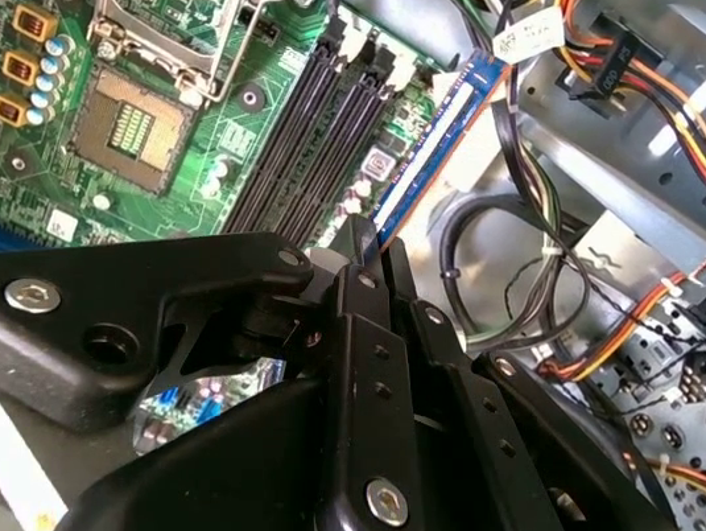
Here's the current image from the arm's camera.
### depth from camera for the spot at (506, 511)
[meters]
approx. 0.069 m

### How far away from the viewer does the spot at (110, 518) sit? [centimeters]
approx. 5.3 cm

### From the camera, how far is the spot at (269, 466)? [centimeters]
approx. 6.8 cm

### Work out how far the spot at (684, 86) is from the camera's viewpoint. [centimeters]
approx. 20.8 cm

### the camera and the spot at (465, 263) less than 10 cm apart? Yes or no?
no

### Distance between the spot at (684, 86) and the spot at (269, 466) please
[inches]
approx. 8.8 in

